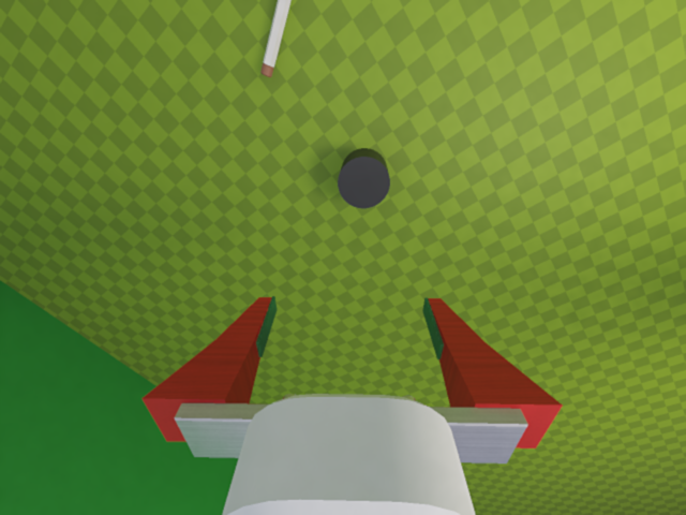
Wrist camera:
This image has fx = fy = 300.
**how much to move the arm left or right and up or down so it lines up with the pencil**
Just 0.065 m left and 0.131 m up.

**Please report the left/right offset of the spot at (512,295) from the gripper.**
About 0.207 m right.

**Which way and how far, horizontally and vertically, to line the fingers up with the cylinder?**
Move the gripper 0.013 m right and 0.023 m up.

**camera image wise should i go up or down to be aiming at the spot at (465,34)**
I'd say up.

